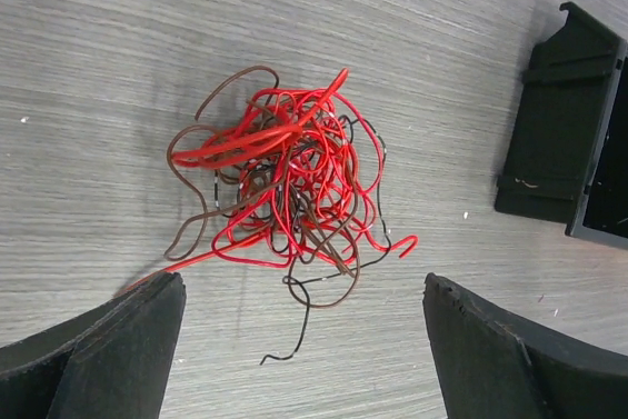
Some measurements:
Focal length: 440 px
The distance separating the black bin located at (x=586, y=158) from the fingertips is 26.3 cm.
